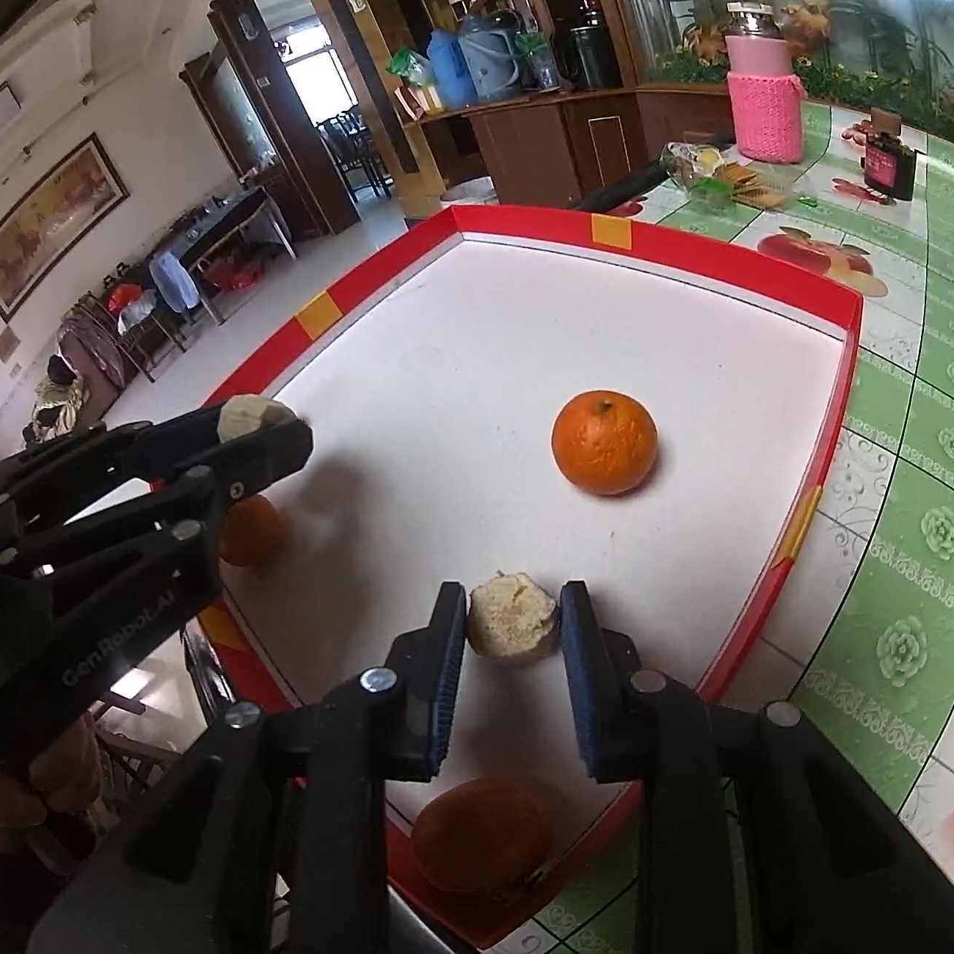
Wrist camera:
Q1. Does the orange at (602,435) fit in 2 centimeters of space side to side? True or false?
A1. false

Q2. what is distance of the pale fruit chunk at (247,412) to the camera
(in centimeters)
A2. about 13.4 centimeters

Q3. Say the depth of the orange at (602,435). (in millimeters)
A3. about 126 millimeters

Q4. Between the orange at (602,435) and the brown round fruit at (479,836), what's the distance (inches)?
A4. about 4.2 inches

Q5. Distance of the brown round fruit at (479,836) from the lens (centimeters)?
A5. about 7.4 centimeters

